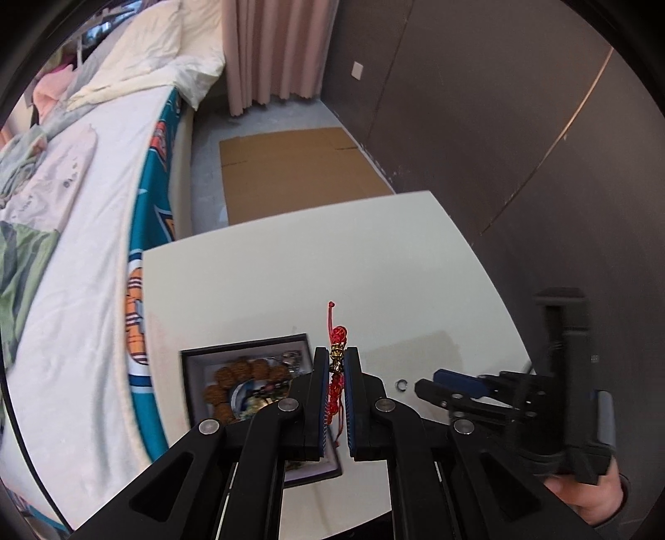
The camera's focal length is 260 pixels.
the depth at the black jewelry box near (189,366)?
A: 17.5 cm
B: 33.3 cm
A: 17.5 cm
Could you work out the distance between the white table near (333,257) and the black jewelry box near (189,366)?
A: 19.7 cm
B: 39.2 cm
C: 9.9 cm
A: 19.7 cm
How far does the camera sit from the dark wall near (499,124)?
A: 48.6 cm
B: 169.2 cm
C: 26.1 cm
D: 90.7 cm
A: 48.6 cm
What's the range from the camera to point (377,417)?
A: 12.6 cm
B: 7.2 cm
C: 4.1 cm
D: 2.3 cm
B: 7.2 cm
